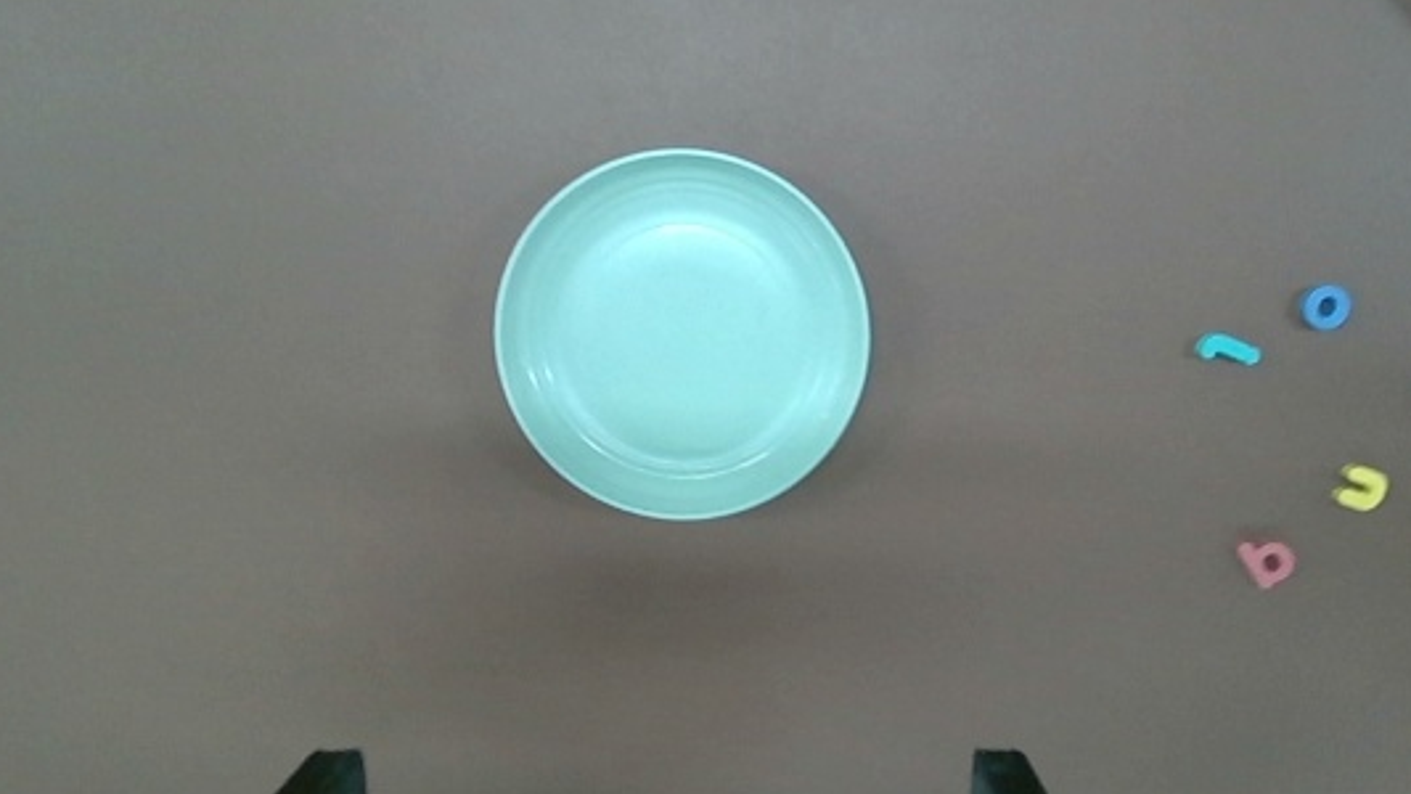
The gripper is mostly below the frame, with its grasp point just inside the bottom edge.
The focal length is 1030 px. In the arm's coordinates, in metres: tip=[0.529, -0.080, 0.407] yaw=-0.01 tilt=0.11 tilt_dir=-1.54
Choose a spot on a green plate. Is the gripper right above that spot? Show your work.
Green plate: pixel (684, 334)
Going straight down, the gripper lands at: (714, 351)
Gap right in the image ≈ -0.016 m
Gap up in the image ≈ 0.009 m
Image right, in the arm's axes = (cos(yaw), sin(yaw)) = (cos(-0.01), sin(-0.01)) = (1.000, -0.010)
Image up, in the arm's axes = (-sin(yaw), cos(yaw)) = (0.010, 1.000)
Move = gap right × image right + gap up × image up = -0.016 × (1.000, -0.010) + 0.009 × (0.010, 1.000) = (-0.016, 0.009) m
Target = tip + move = (0.529, -0.080) + (-0.016, 0.009) = (0.513, -0.071) m
Distance to move = √((-0.016)² + 0.009²) = 0.018 m
Lined up (within 0.02 m)? 0.018 < 0.02, so yes
